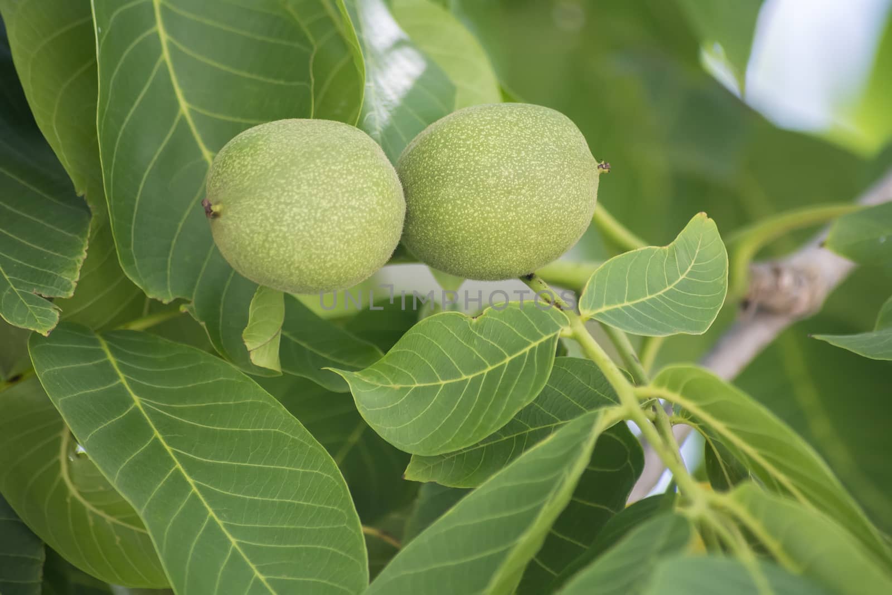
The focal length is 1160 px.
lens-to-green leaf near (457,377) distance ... 0.24 meters.
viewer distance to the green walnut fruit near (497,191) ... 0.27 meters.
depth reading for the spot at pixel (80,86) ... 0.28 meters.
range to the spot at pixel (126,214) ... 0.27 meters.
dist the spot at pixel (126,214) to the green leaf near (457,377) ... 0.09 meters.
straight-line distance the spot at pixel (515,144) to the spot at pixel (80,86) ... 0.11 meters.
